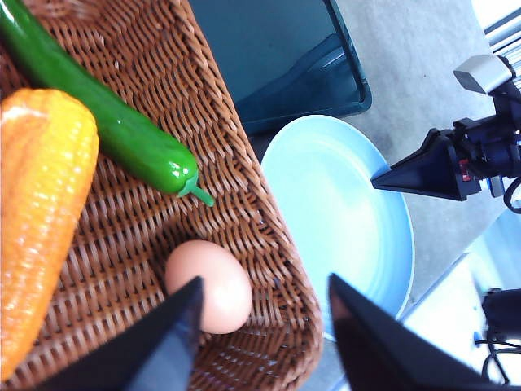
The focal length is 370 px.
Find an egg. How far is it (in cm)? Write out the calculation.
Position in the image: (226, 288)
Endpoints: (177, 247), (244, 323)
Size in the image = sqrt((244 - 177)^2 + (323 - 247)^2) = 101 px
Actual size ≈ 6.0 cm
Depth = focal length * actual size / size in the image = 370 * 6.0 / 101 = 22.0 cm
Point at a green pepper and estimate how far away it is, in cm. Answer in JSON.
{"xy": [133, 142], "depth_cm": 21.2}
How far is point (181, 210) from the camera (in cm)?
25.3
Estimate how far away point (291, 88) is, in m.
0.368
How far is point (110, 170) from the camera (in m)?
0.231
